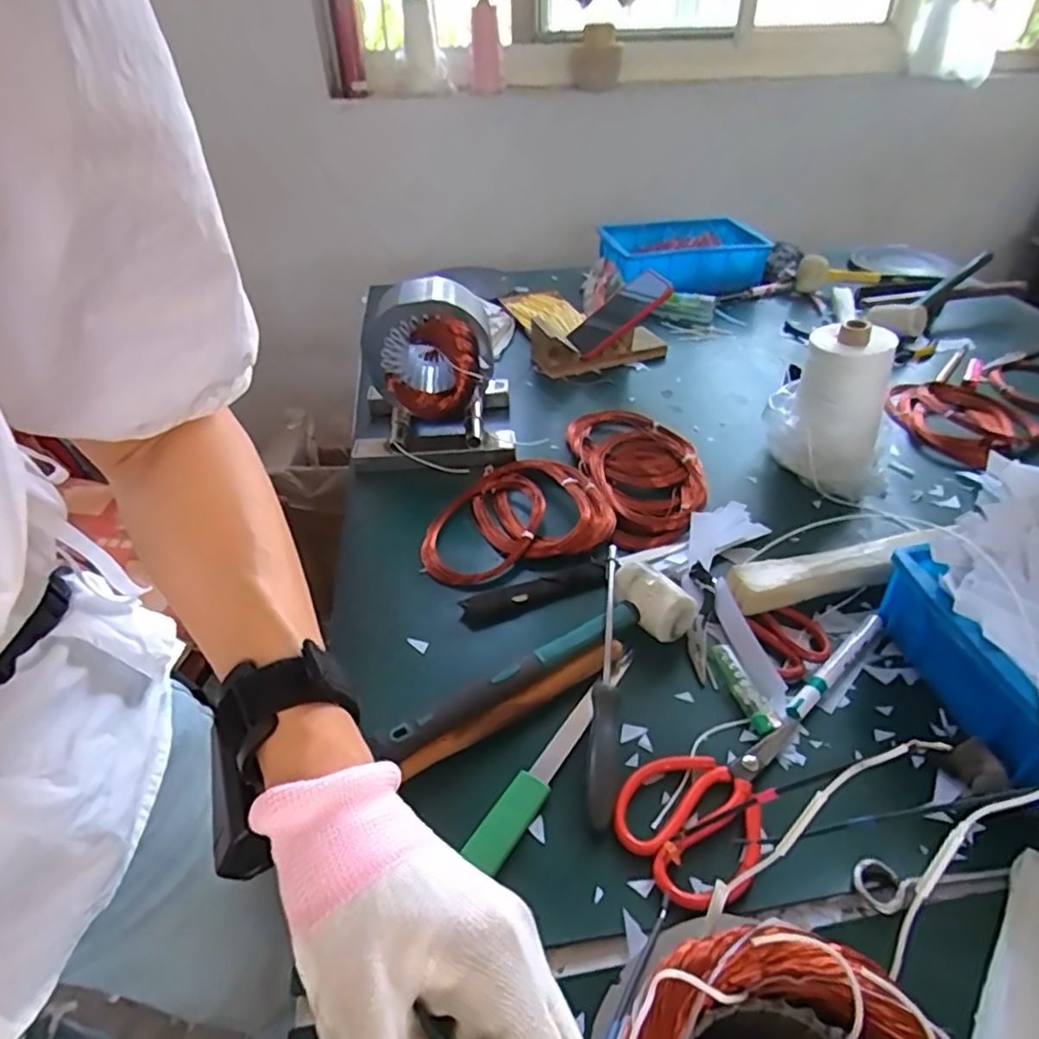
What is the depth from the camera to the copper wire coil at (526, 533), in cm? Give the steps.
Edges: (419, 555), (606, 497)
Physical span across the line of sight ≈ 21.1 cm
Apparent span = sqrt((606 - 419)^2 + (555 - 497)^2) = 196 px
Focal length ≈ 630 px
Distance from the camera = focal length * physical span / apparent span = 630 * 21.1 / 196 = 67.8 cm
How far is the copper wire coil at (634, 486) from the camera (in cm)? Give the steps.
Edges: (611, 410), (674, 542)
Physical span across the line of sight ≈ 16.8 cm
Apparent span = sqrt((674 - 611)^2 + (542 - 410)^2) = 146 px
Distance from the camera = focal length * physical span / apparent span = 630 * 16.8 / 146 = 72.5 cm
